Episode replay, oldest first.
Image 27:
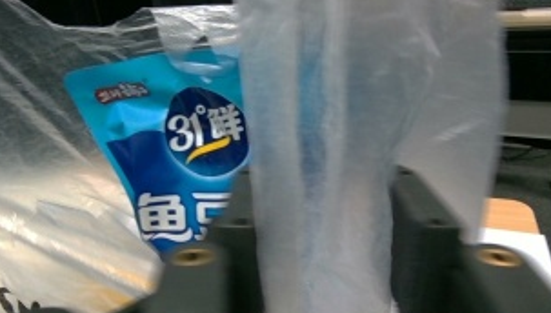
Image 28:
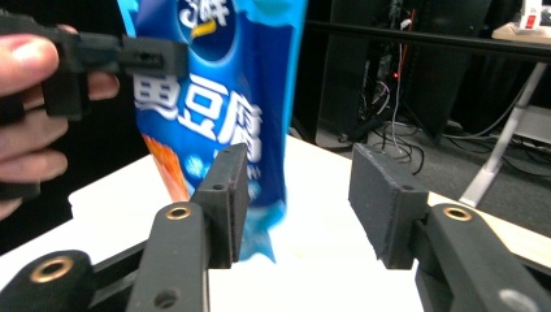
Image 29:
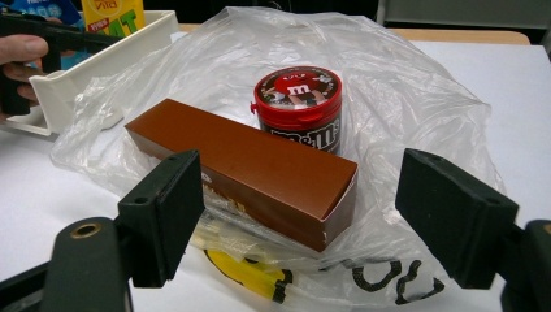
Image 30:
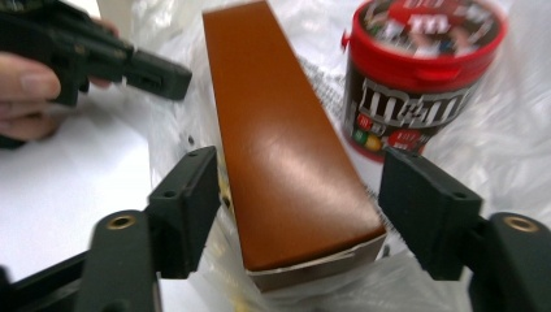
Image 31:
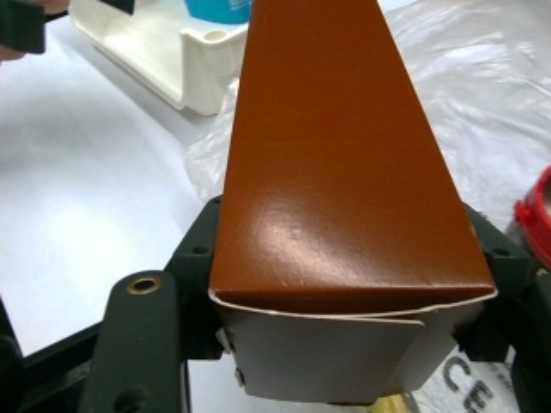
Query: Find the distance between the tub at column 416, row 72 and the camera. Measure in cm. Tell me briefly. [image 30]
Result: Estimated at 11.6 cm.
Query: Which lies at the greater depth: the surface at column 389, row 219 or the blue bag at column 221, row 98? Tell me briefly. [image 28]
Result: The blue bag at column 221, row 98 is deeper.
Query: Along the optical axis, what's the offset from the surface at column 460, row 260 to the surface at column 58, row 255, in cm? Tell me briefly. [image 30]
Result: The surface at column 58, row 255 sits 8.8 cm further back.
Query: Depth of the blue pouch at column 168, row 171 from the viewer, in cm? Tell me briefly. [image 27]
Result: Its depth is about 27.8 cm.
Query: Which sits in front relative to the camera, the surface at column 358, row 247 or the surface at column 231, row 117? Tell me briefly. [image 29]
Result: The surface at column 358, row 247 is nearer.
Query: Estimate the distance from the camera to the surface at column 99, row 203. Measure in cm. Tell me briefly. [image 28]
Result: Looks like 38.4 cm.
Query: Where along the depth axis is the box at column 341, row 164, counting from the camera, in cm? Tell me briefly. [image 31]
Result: Approximately 7.4 cm.
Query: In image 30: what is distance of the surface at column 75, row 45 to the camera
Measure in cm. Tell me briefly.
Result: Approximately 15.9 cm.
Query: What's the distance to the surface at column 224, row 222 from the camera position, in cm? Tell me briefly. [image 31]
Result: 6.6 cm, roughly.
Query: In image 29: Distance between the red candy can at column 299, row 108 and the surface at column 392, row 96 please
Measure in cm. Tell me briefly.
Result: Best guess: 6.3 cm.
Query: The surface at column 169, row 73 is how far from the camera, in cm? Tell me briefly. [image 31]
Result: Its depth is about 37.0 cm.
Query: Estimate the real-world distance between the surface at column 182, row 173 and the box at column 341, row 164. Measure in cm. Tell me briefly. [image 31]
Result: The distance is about 22.6 cm.
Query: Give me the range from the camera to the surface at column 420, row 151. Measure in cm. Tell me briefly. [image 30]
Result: Close to 15.5 cm.
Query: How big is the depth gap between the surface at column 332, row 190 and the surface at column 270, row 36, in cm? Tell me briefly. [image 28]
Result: Something like 32.0 cm.
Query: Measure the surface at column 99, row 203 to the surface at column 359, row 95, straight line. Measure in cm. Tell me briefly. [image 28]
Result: Just about 140.2 cm.
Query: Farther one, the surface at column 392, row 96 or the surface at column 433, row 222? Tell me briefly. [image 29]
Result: That's the surface at column 392, row 96.
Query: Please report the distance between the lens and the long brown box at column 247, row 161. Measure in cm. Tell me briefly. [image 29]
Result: The depth is 18.4 cm.
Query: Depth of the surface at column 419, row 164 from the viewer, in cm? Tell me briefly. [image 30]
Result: Depth: 8.4 cm.
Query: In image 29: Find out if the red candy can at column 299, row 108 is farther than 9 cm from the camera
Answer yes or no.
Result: yes
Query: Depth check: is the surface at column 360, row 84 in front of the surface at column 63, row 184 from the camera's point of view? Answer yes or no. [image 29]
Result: yes
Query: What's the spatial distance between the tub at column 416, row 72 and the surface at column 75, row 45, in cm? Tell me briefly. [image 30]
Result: Somewhere around 18.0 cm.
